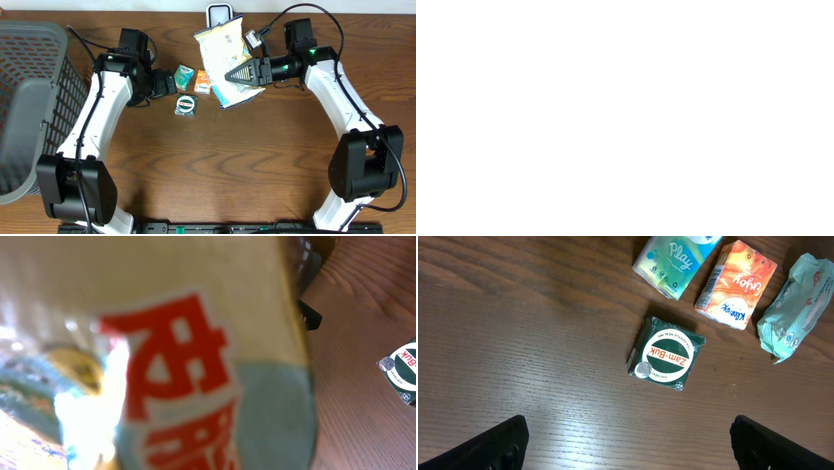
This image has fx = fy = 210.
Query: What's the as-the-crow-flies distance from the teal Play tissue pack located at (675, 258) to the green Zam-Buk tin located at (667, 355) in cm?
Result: ~8.7 cm.
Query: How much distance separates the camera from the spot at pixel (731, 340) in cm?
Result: ~25.4 cm.
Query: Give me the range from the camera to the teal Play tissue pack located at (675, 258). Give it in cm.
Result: ~18.2 cm.
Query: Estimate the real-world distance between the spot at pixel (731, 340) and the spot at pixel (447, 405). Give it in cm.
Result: ~30.9 cm.
